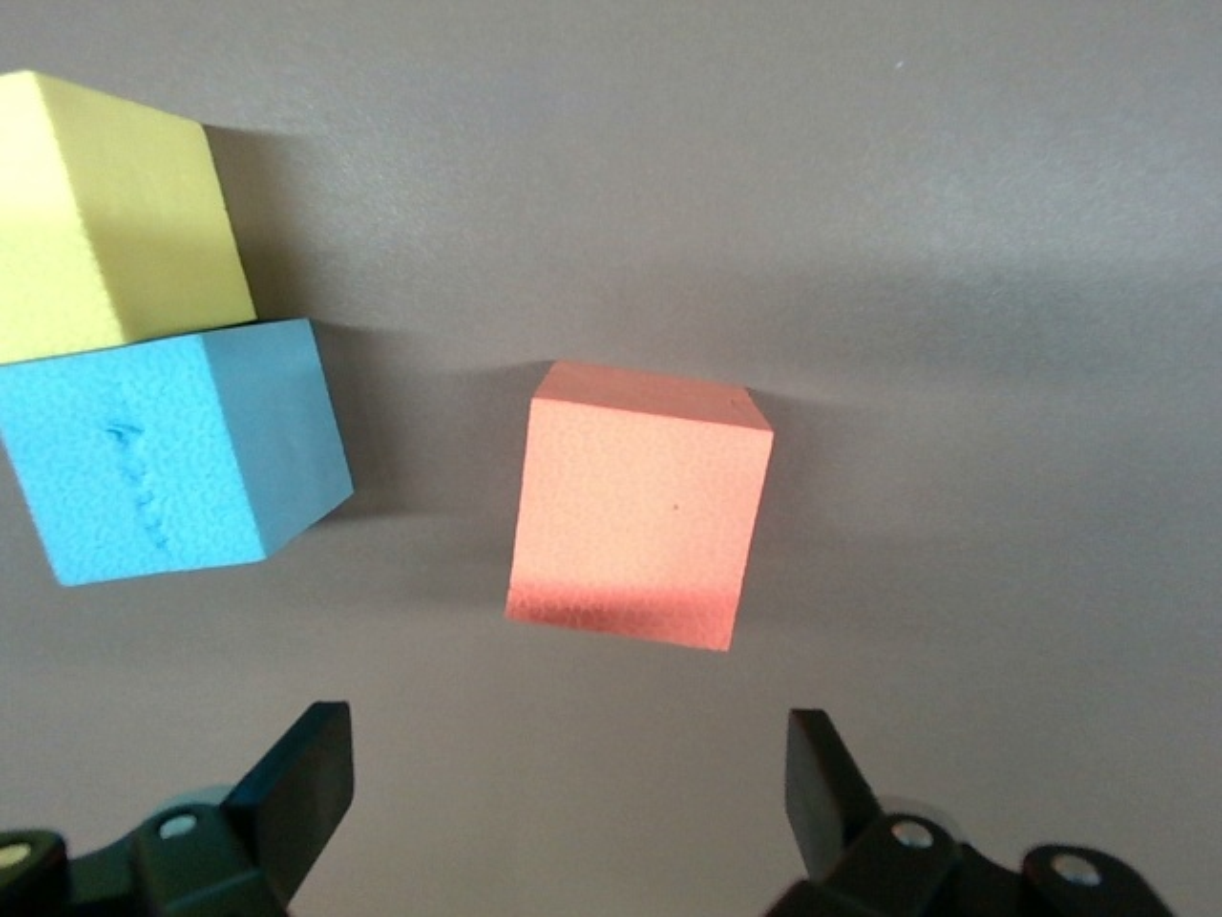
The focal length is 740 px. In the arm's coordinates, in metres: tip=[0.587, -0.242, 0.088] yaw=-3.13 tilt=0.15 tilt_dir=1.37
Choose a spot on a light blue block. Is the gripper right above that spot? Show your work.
Light blue block: at (176, 453)
Where the gripper would land: (595, 582)
Offset right in the picture ≈ -0.100 m
Offset up in the picture ≈ 0.061 m
Picture right, in the arm's axes = (cos(yaw), sin(yaw)) = (cos(-3.13), sin(-3.13)) = (-1.000, -0.012)
Picture up, in the arm's axes = (-sin(yaw), cos(yaw)) = (0.012, -1.000)
Move = offset right · picture right + offset up · picture up = -0.100 · (-1.000, -0.012) + 0.061 · (0.012, -1.000) = (0.101, -0.060) m
Target = tip + move = (0.587, -0.242) + (0.101, -0.060) = (0.688, -0.302) m
Length of the move = √(0.101² + (-0.060)²) = 0.117 m
Lined up (within 0.02 m)? 0.117 ≥ 0.02, so no
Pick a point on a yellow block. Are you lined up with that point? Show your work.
Yellow block: at (117, 237)
Where the gripper would land: (595, 582)
Offset right in the picture ≈ -0.111 m
Offset up in the picture ≈ 0.114 m
Picture right, in the arm's axes = (cos(yaw), sin(yaw)) = (cos(-3.13), sin(-3.13)) = (-1.000, -0.012)
Picture up, in the arm's axes = (-sin(yaw), cos(yaw)) = (0.012, -1.000)
Move = offset right · picture right + offset up · picture up = -0.111 · (-1.000, -0.012) + 0.114 · (0.012, -1.000) = (0.112, -0.113) m
Target = tip + move = (0.587, -0.242) + (0.112, -0.113) = (0.699, -0.355) m
Length of the move = √(0.112² + (-0.113)²) = 0.159 m
Lined up (within 0.02 m)? 0.159 ≥ 0.02, so no
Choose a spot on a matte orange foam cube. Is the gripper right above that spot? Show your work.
Matte orange foam cube: at (642, 478)
Where the gripper would land: (595, 582)
Offset right in the picture ≈ 0.017 m
Offset up in the picture ≈ 0.054 m
Picture right, in the arm's axes = (cos(yaw), sin(yaw)) = (cos(-3.13), sin(-3.13)) = (-1.000, -0.012)
Picture up, in the arm's axes = (-sin(yaw), cos(yaw)) = (0.012, -1.000)
Move = offset right · picture right + offset up · picture up = 0.017 · (-1.000, -0.012) + 0.054 · (0.012, -1.000) = (-0.016, -0.054) m
Target = tip + move = (0.587, -0.242) + (-0.016, -0.054) = (0.571, -0.296) m
Length of the move = √((-0.016)² + (-0.054)²) = 0.056 m
Lined up (within 0.02 m)? 0.056 ≥ 0.02, so no
